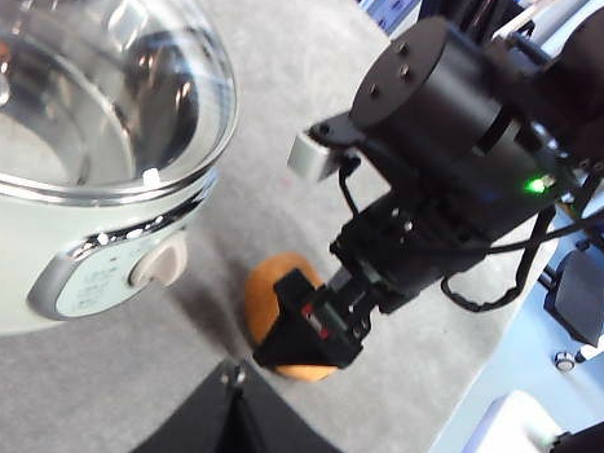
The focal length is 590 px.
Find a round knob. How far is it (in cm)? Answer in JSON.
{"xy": [164, 263], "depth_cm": 30.9}
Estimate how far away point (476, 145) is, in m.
0.283
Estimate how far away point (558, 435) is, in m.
0.549
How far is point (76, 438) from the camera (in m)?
0.325
